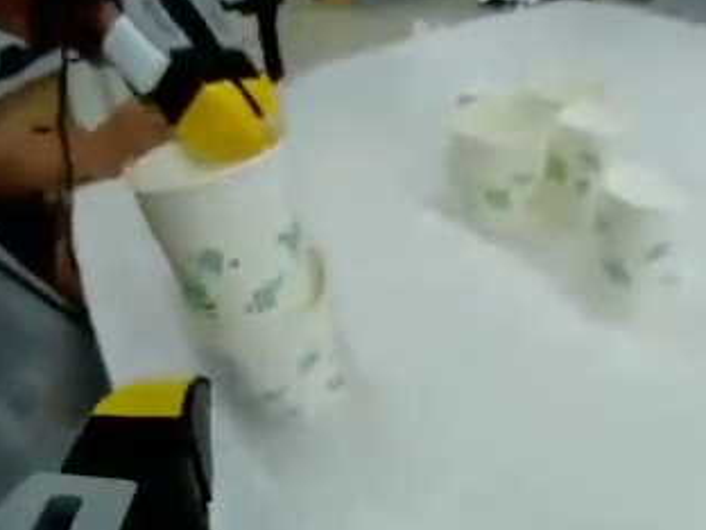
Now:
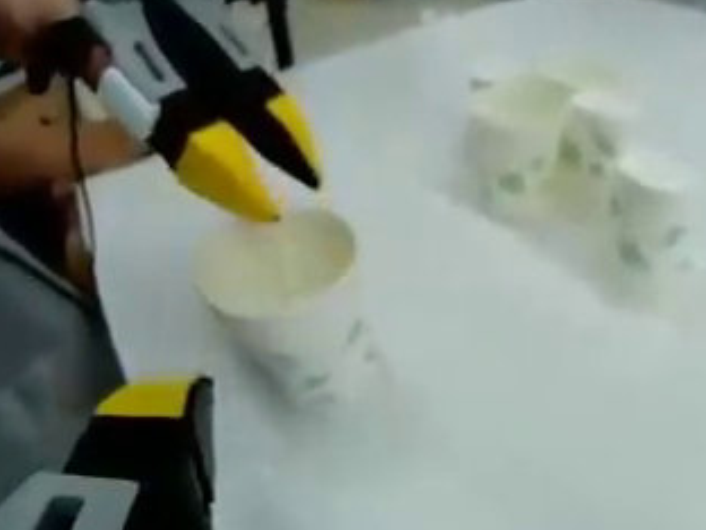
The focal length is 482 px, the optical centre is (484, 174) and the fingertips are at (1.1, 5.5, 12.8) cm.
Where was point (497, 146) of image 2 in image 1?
[483, 161]
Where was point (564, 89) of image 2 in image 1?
[551, 104]
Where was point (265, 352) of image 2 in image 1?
[248, 364]
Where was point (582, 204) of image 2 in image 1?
[568, 221]
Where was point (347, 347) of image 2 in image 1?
[331, 359]
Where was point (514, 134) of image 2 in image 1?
[501, 149]
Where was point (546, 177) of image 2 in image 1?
[532, 193]
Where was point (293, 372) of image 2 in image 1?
[275, 384]
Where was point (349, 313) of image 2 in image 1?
[334, 324]
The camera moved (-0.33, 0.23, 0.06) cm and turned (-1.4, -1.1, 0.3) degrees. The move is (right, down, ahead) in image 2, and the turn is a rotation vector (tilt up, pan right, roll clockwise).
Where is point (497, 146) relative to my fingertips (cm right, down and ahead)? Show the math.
Same point in image 1: (483, 161)
Lens distortion: small
With the camera's turn undone = (483, 161) rotated by (1.4, 1.1, -0.3) degrees = (492, 149)
Parallax in x = 492 - 497 = -5 px, too small to triangulate
Estimated depth ≈ 32.2 cm
Right of the camera = (x - centre x) · depth / focal length = (497 - 484) · 32.2 / 482 = 0.9 cm
Down from the camera = (y - centre y) · depth / focal length = (146 - 174) · 32.2 / 482 = -1.9 cm
From the fingertips = (right, down, depth) - fingertips = (0.9, -1.9, 32.2) - (1.1, 5.5, 12.8) = (-0.2, -7.4, 19.4) cm
Between the fingers? no
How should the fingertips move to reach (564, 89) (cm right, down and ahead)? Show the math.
Same point in image 1: (551, 104)
Lens distortion: small
With the camera's turn undone = (551, 104) rotated by (1.4, 1.1, -0.3) degrees = (560, 91)
Parallax in x = 560 - 564 = -4 px, too small to triangulate
Estimated depth ≈ 35.4 cm
Right of the camera ≈ 6.0 cm
Down from the camera ≈ -6.4 cm
From the fingertips = (right, down, depth) - fingertips = (6.0, -6.4, 35.4) - (1.1, 5.5, 12.8) = (4.9, -11.9, 22.6) cm
Between the fingers? no
